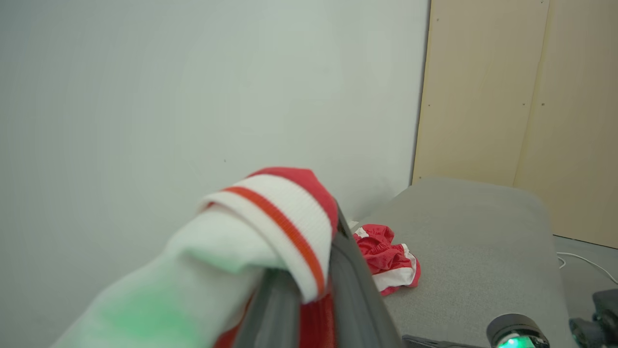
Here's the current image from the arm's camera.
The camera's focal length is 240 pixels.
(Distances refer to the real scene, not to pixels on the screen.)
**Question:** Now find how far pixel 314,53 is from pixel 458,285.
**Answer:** 0.752 m

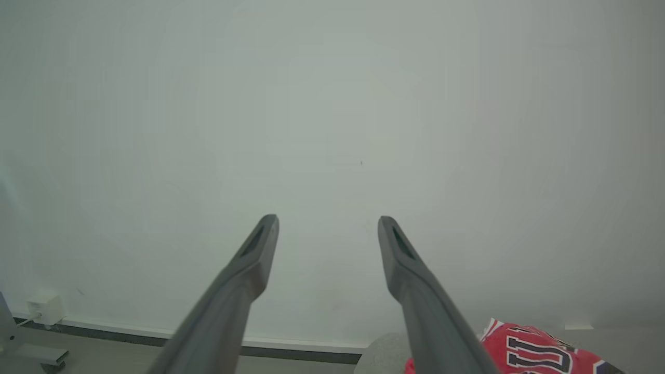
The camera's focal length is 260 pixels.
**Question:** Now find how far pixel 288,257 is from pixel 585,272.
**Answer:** 0.721 m

